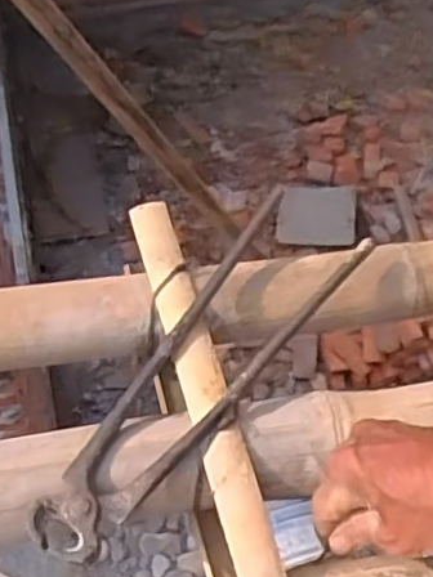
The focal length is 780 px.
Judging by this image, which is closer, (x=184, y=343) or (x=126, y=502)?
(x=126, y=502)

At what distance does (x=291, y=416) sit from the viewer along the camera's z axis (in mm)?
519

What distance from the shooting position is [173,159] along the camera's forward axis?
8.484ft

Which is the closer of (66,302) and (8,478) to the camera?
(8,478)

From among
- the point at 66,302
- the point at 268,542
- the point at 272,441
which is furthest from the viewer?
the point at 66,302

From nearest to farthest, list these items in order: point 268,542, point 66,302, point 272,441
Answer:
point 268,542 → point 272,441 → point 66,302

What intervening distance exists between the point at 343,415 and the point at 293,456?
0.044m

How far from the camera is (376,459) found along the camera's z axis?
454 mm

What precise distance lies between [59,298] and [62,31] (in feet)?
5.073

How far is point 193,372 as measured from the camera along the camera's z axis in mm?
523

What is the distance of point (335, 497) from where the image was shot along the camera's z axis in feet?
1.552

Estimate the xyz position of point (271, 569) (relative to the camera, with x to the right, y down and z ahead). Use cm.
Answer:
(3.2, 16.3, 44.3)

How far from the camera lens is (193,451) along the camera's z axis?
19.21 inches

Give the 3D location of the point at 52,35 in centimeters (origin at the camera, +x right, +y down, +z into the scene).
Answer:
(-40.5, -61.9, 197.0)

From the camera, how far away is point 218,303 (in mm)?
574

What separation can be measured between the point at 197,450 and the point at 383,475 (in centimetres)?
11.5

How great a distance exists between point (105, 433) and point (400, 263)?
0.872ft

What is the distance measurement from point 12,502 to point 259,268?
0.811 feet

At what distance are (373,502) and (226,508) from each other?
8.6 cm

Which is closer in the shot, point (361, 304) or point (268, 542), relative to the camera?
point (268, 542)

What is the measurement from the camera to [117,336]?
565mm

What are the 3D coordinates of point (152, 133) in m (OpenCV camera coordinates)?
(-0.202, -0.483, 2.504)

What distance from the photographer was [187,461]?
0.485m
